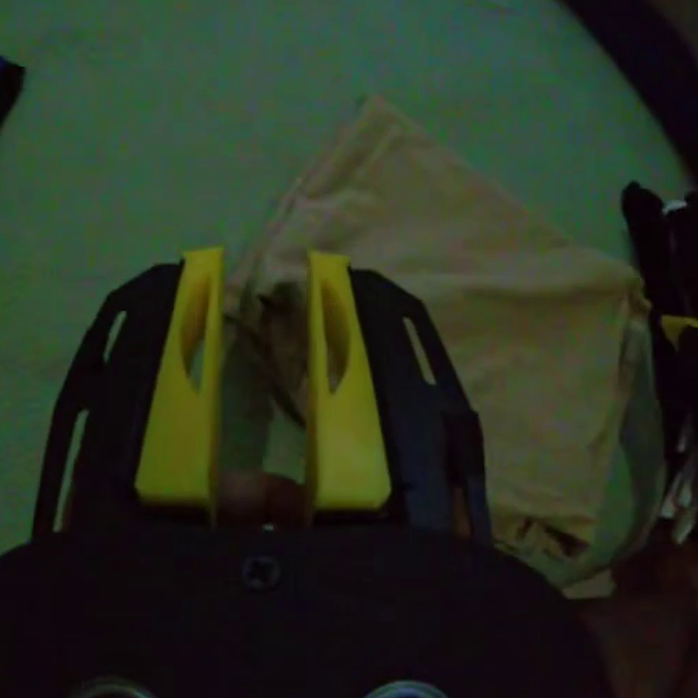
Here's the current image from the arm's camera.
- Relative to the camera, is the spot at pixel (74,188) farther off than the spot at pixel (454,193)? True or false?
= false
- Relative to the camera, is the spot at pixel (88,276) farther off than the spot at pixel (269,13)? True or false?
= false
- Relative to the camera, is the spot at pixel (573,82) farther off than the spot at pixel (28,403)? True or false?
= true
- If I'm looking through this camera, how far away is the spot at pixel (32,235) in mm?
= 285
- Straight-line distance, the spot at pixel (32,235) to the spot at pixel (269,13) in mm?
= 531
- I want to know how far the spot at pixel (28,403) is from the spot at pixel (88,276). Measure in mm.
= 132
